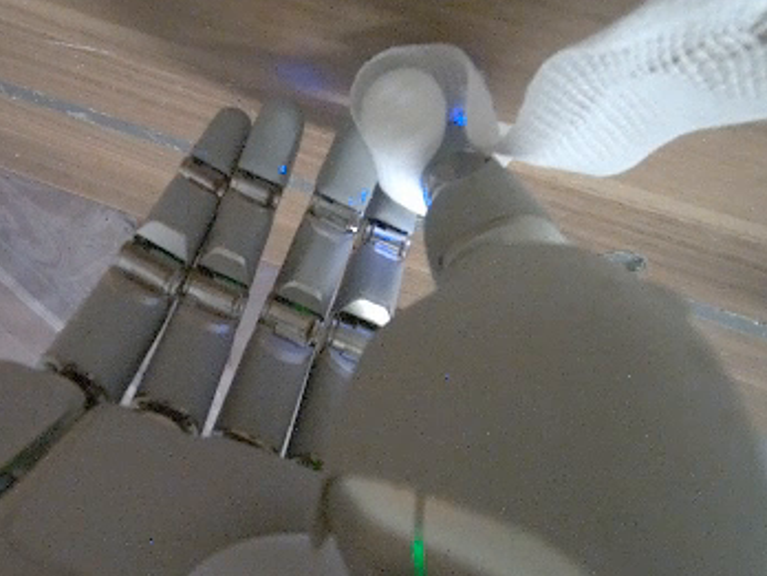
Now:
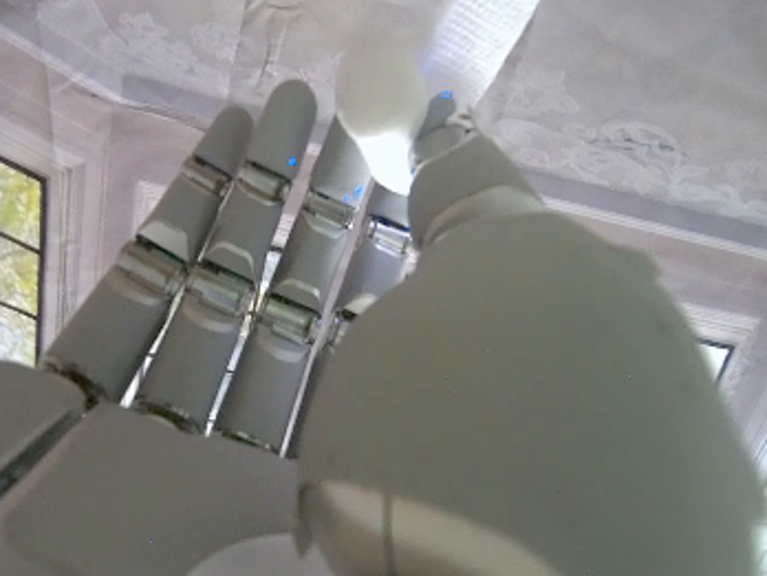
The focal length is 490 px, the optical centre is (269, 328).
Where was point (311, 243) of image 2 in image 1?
moved
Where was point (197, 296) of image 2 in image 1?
moved
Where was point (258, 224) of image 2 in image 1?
moved
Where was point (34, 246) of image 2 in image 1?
out of view
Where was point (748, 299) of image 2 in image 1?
out of view
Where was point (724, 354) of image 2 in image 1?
out of view
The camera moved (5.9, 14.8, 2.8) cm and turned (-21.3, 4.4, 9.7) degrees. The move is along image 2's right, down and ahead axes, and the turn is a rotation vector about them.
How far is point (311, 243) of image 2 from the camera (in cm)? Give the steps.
Match in image 1: it moved, so can't triangulate
Depth by eye ≈ 12.2 cm
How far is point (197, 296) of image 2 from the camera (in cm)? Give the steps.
Match in image 1: it moved, so can't triangulate
Depth by eye ≈ 11.1 cm
